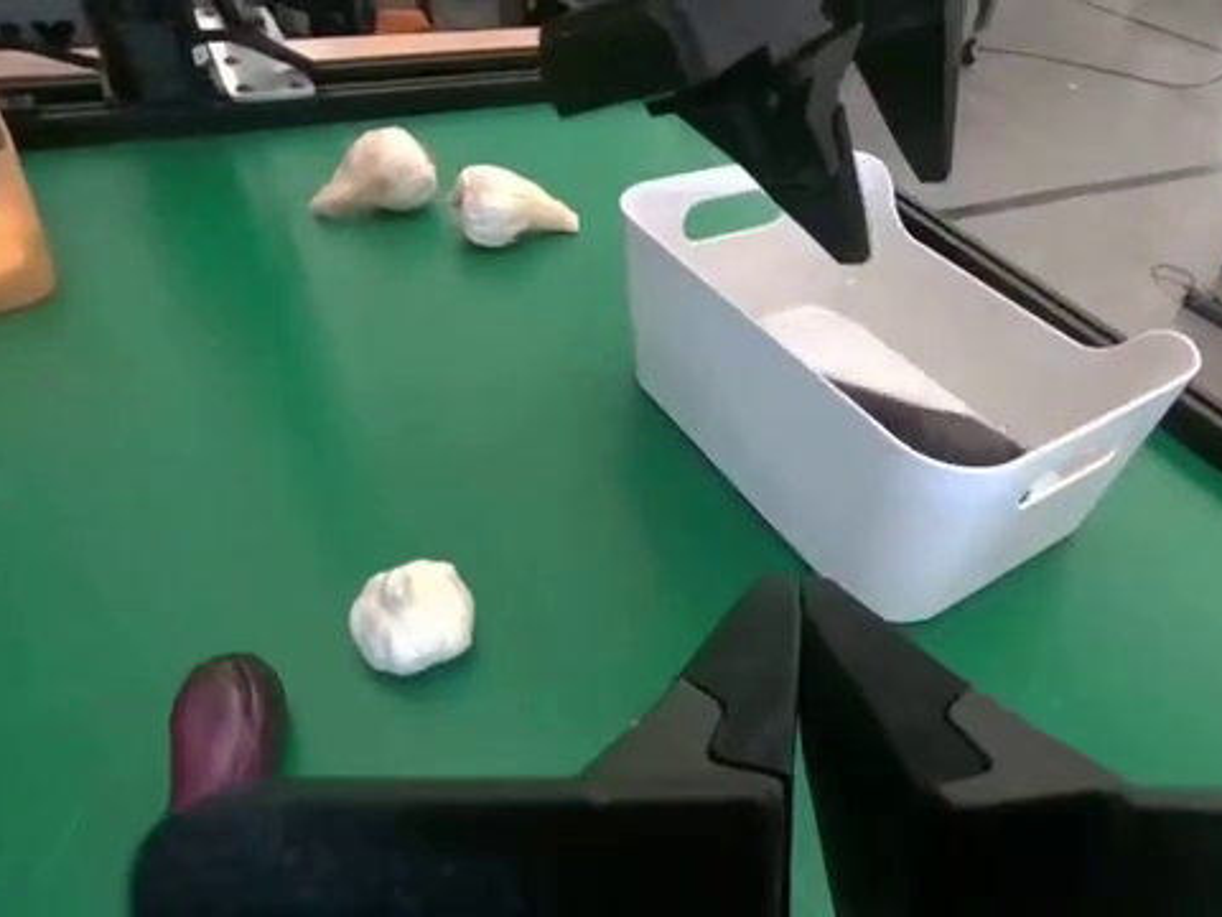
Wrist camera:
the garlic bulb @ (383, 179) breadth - 2.1 inches
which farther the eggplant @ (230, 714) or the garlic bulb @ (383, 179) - The garlic bulb
